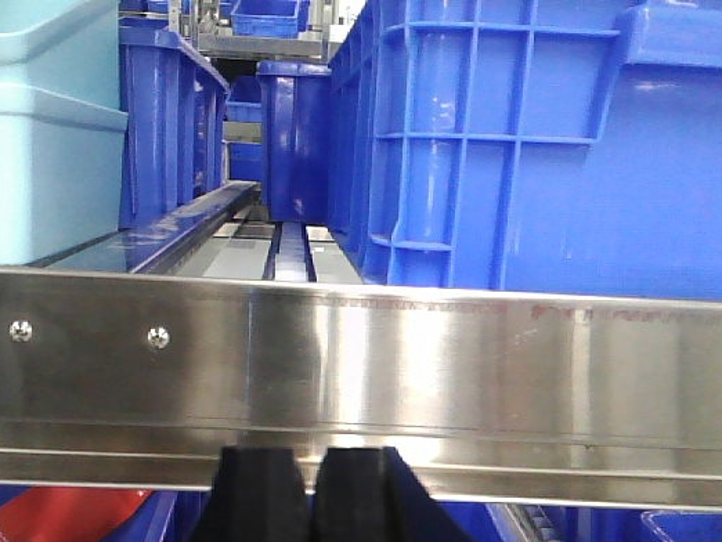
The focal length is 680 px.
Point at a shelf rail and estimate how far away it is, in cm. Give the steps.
Position in the image: (306, 375)
Edge pixels: (302, 458), (309, 287)
Apparent size = √((309 - 302)² + (458 - 287)²) = 171 px
Physical size ≈ 7.5 cm
Distance from the camera = focal length × physical size / apparent size = 680 × 7.5 / 171 = 29.8 cm
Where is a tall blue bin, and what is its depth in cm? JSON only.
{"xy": [541, 137], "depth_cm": 31.4}
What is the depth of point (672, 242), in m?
0.342
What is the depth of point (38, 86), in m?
0.390
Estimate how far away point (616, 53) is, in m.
0.299
